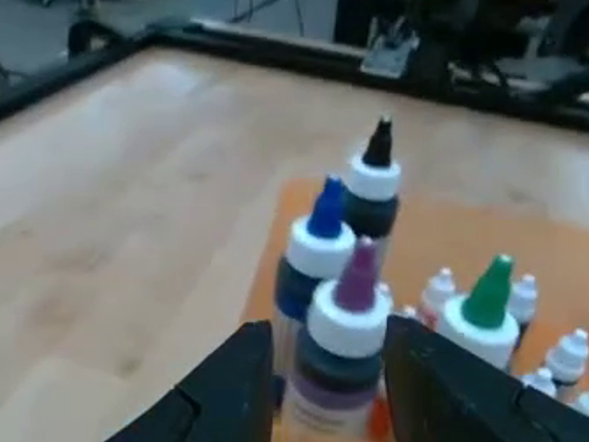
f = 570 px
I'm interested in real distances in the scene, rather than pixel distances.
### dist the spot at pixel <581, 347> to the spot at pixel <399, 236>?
116 millimetres

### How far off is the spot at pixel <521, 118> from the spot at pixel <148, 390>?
574 millimetres

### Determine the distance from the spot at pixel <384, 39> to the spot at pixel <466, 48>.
151 millimetres

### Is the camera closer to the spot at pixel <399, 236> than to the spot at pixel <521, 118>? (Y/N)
Y

